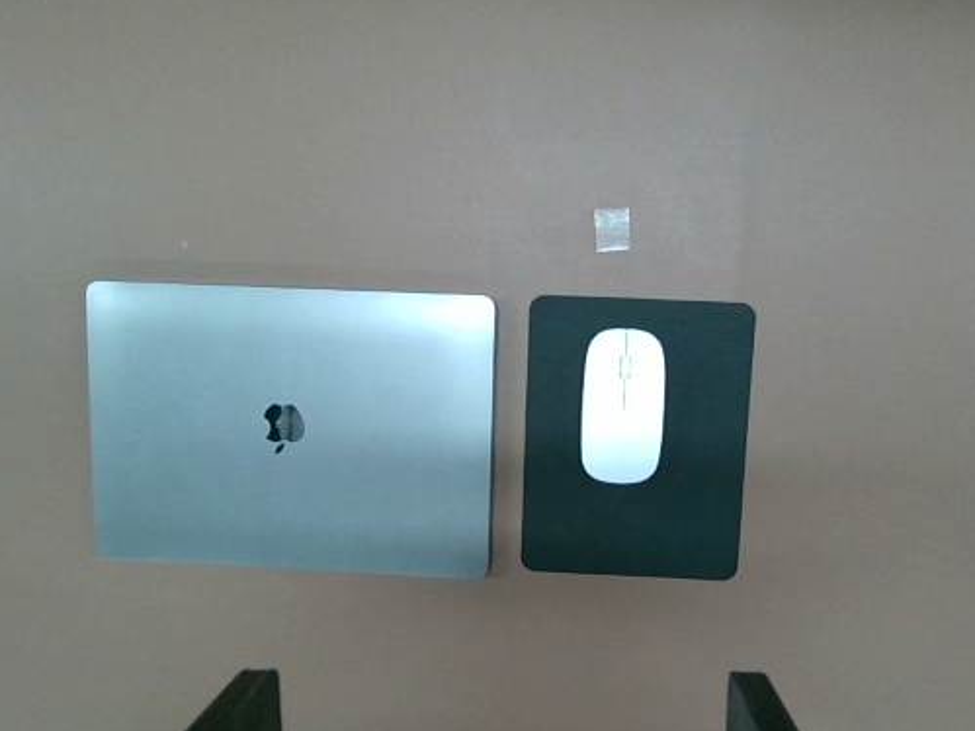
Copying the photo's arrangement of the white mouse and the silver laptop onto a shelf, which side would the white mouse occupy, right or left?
right
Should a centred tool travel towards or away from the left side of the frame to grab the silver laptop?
towards
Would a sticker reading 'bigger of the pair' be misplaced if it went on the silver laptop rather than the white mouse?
no
